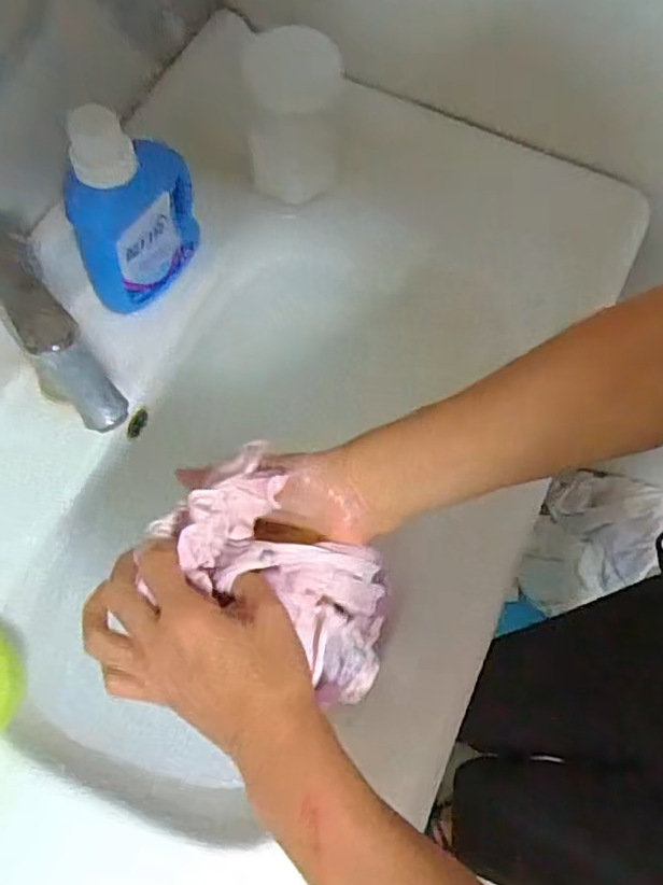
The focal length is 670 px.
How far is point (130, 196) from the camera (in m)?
0.522
